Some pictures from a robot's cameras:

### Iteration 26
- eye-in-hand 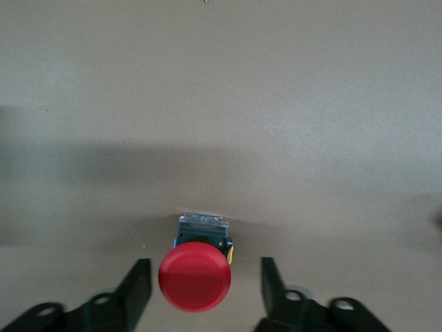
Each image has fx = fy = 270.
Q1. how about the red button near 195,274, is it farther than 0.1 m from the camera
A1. Yes.

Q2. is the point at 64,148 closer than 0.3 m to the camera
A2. Yes.


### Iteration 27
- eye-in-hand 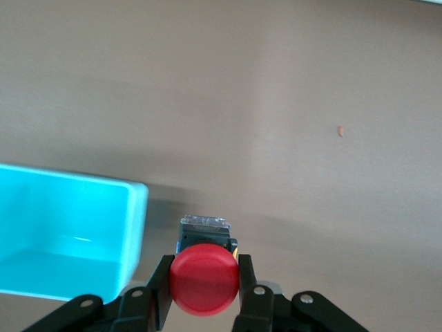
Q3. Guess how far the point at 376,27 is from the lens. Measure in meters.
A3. 0.296 m.

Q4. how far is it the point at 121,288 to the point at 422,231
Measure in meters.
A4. 0.328 m.

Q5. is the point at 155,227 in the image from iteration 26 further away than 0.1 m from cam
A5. Yes.

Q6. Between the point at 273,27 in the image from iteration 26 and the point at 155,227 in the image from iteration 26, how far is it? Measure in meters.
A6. 0.181 m.

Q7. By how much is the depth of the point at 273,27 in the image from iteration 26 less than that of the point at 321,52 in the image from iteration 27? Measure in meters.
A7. 0.094 m.

